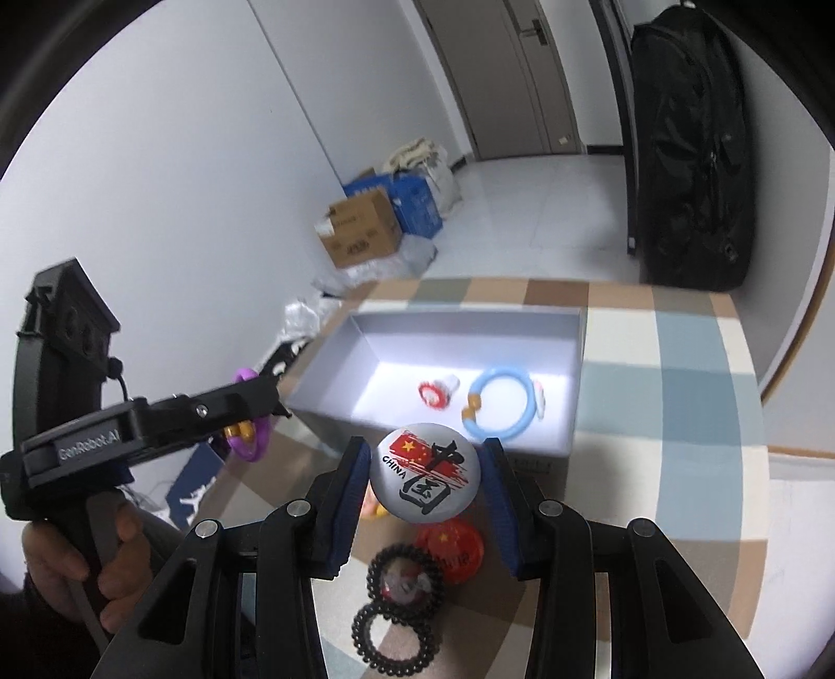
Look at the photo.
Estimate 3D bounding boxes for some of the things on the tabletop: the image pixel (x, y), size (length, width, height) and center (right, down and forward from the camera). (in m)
1. black beaded bracelet: [427, 608], [0.047, 0.041, 0.020], [-0.007, 0.132, 0.140] m

